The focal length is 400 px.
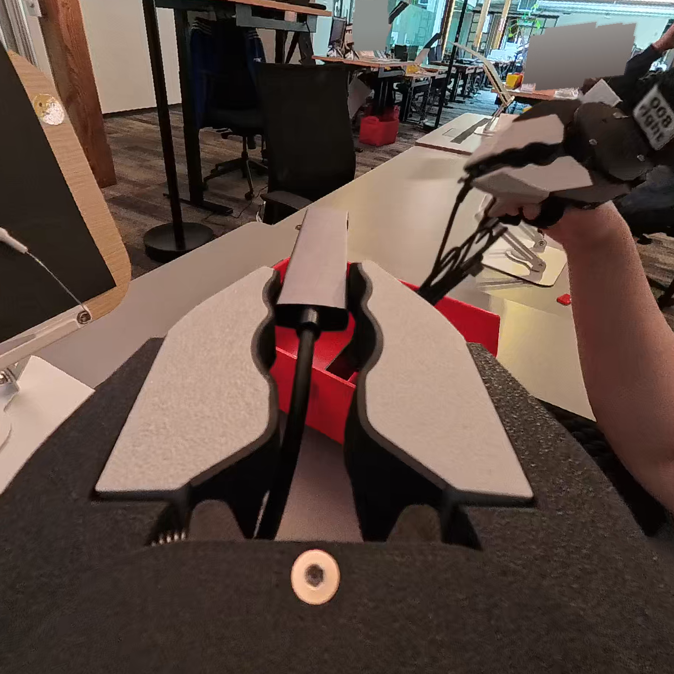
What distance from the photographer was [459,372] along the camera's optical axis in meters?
0.088

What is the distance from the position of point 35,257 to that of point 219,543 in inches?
14.42

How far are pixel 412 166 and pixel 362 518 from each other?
142.2 cm

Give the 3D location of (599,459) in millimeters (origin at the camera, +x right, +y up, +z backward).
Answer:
(275, -124, -452)

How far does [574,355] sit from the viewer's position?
633 millimetres

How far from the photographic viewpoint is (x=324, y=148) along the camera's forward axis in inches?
58.75

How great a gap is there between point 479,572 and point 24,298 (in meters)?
0.382

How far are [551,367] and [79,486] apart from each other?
0.643m

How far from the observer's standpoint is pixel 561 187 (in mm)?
290

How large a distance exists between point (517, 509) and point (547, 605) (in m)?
0.015

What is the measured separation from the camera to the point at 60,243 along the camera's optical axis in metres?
0.334

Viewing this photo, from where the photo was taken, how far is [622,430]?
1.369 ft

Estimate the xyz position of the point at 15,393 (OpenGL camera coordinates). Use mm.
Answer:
(-356, -58, -435)

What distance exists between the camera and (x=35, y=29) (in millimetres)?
3296

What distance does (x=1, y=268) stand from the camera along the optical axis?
0.981 feet

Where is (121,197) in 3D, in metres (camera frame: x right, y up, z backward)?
(-1.518, 0.999, -2.652)

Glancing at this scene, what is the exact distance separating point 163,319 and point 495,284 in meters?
0.643

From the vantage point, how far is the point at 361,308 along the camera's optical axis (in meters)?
0.105
